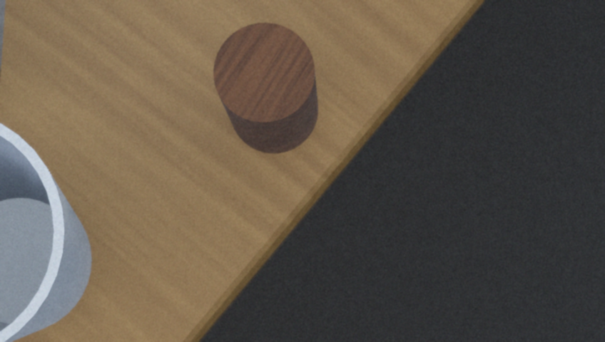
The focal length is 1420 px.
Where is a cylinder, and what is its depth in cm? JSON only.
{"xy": [267, 87], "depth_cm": 44.9}
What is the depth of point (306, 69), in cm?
44.9
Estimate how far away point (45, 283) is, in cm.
40.3
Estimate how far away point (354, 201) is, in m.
1.316
